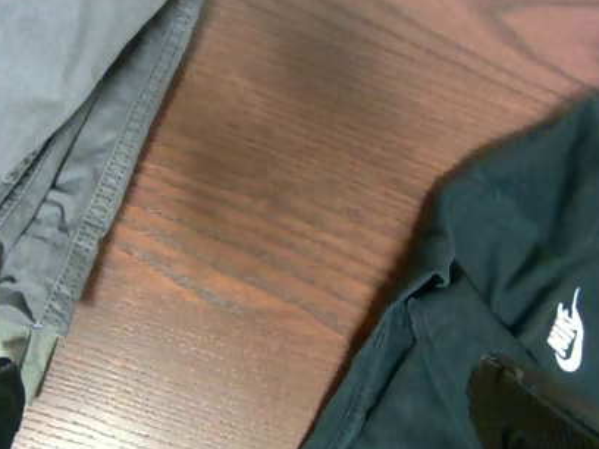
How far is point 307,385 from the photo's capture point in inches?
10.86

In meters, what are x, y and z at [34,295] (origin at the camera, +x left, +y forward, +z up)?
(0.126, 0.215, -0.034)

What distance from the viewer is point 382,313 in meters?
0.290

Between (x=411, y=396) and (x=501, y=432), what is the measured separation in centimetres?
20.0

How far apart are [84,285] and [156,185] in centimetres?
7.0

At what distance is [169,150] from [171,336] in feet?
0.356

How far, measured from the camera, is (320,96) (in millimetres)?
305

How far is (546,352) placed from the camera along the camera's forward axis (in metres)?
0.302

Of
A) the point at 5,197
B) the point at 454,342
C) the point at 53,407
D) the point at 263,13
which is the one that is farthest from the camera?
the point at 263,13

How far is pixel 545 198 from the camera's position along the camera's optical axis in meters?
0.320

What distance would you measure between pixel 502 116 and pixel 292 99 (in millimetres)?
143

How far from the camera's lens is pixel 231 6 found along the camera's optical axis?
0.987 ft

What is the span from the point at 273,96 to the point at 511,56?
0.170 m

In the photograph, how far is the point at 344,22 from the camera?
31.7 centimetres

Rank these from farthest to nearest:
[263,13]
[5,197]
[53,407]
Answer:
[263,13]
[53,407]
[5,197]

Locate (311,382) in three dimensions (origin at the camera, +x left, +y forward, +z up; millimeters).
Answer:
(-6, 277, -90)

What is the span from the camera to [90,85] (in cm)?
21.2

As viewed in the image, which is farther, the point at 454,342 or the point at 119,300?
the point at 454,342

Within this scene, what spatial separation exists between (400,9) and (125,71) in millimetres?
190

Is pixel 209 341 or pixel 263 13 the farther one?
pixel 263 13

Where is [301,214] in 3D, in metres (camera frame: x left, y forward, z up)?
(0.000, 0.290, 0.006)

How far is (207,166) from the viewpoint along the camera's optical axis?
282 mm
